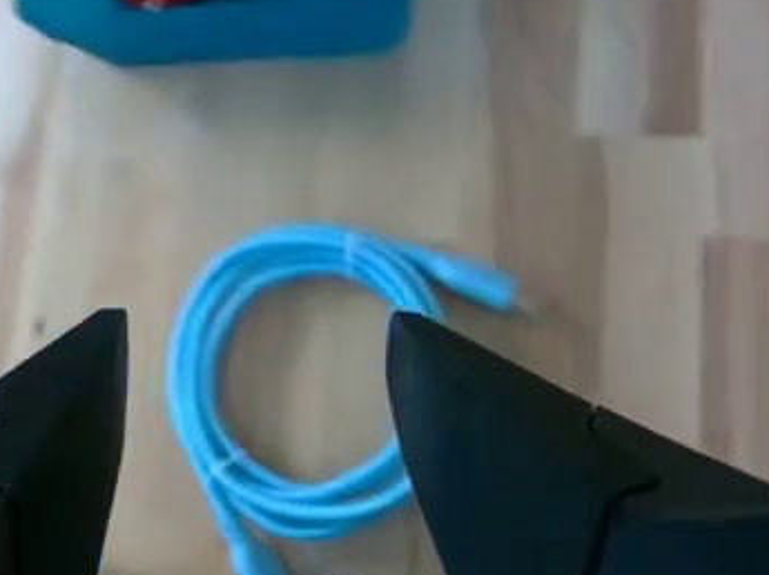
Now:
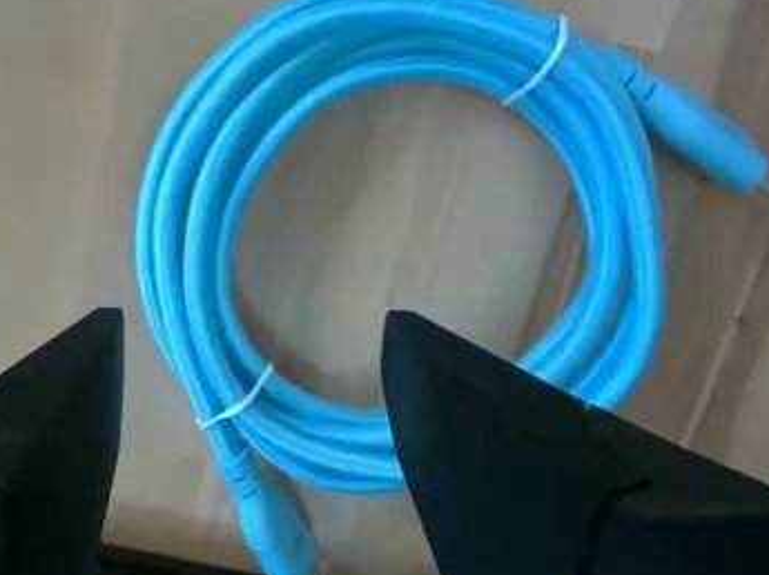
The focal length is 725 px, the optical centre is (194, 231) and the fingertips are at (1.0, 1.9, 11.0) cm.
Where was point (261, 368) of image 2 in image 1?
[234, 444]
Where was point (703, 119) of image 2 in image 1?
[458, 270]
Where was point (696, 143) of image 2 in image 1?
[459, 284]
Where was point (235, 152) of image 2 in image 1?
[207, 313]
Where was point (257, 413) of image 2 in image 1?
[235, 479]
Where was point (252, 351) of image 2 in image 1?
[230, 436]
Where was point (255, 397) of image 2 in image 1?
[232, 465]
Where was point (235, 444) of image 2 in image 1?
[223, 501]
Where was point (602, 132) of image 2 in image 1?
[395, 284]
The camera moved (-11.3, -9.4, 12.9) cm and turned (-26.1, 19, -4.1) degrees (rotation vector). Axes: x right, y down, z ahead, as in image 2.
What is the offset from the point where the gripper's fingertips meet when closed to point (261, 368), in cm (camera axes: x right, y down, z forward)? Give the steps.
Same point in image 1: (234, 444)
Lens distortion: small
Without the rotation = (234, 444) rotated by (26.1, -19, 4.1) degrees = (-17, 99)
Parallax in x = -17 - 261 = -278 px
Pixels from centre = -17 - 194 = -211 px
Depth = (focal length * move right - pixels from centre * move ahead) / parallax = (725 * (-11.3) - (-211) * 12.9) / (-278) = (-8192.5 - (-2721.9)) / (-278) = -5470.6 / (-278) = 19.7 cm
Right of the camera = (x - centre x) * depth / focal length = (261 - 194) * 19.7 / 725 = 1.8 cm
Down from the camera = (y - centre y) * depth / focal length = (368 - 231) * 19.7 / 725 = 3.7 cm
Offset = (right, down, depth) - fingertips = (1.8, 3.7, 19.7) - (1.0, 1.9, 11.0) = (0.8, 1.8, 8.7) cm
Between the fingers? no
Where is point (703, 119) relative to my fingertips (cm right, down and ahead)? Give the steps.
Same point in image 1: (458, 270)
Lens distortion: small
Without the rotation = (458, 270) rotated by (26.1, -19, 4.1) degrees = (222, -60)
Parallax in x = 222 - 703 = -481 px
Pixels from centre = 222 - 194 = 28 px
Depth = (focal length * move right - pixels from centre * move ahead) / parallax = (725 * (-11.3) - 28 * 12.9) / (-481) = (-8192.5 - 361.2) / (-481) = -8553.7 / (-481) = 17.8 cm
Right of the camera: about 12.7 cm
Down from the camera: about -2.8 cm
Offset = (right, down, depth) - fingertips = (12.7, -2.8, 17.8) - (1.0, 1.9, 11.0) = (11.7, -4.7, 6.8) cm
Between the fingers? no
